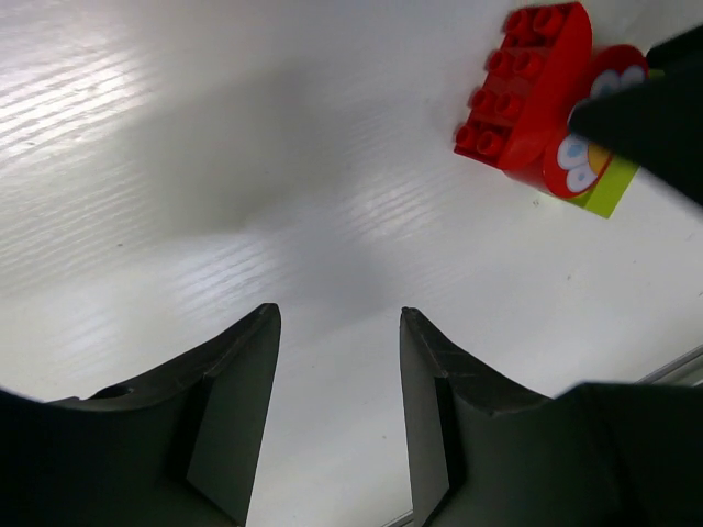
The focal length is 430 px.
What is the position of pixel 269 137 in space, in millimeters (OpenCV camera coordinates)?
(-31, -50, 166)

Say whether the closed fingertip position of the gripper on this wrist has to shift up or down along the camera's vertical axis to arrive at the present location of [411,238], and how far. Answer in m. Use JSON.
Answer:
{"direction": "up", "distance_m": 0.030}

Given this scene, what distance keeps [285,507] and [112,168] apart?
21.4cm

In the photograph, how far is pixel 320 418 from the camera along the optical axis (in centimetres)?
23.7

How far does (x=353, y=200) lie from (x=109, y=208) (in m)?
0.10

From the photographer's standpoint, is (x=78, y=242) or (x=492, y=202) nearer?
(x=78, y=242)

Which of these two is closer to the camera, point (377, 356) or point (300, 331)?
point (300, 331)

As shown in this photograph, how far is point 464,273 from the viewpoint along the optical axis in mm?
228

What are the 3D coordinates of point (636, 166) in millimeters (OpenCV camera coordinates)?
(100, -35, 150)

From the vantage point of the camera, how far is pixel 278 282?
193 millimetres

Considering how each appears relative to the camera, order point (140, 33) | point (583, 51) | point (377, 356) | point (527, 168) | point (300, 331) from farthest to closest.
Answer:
point (377, 356) → point (300, 331) → point (527, 168) → point (583, 51) → point (140, 33)

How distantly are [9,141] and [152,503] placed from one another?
0.13 metres

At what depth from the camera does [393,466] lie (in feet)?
0.91

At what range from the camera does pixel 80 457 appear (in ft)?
0.16

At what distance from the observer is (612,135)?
0.493ft

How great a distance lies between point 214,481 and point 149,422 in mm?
34

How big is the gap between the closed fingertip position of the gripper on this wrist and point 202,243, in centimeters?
6.5

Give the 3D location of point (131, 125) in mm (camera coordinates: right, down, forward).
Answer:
(-76, -49, 148)

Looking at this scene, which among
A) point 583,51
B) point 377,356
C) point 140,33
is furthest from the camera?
point 377,356

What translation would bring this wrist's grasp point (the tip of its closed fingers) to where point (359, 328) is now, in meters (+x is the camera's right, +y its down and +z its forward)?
(0.010, 0.015, 0.070)

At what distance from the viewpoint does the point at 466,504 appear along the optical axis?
0.217 feet

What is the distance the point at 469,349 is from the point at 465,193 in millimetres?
98

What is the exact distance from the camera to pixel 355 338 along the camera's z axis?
22.1cm

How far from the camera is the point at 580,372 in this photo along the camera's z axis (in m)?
0.31

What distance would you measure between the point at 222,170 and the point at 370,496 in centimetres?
23.1

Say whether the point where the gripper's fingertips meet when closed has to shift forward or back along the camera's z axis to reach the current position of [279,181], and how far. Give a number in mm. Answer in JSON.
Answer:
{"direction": "forward", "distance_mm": 25}

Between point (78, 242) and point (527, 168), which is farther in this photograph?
point (527, 168)
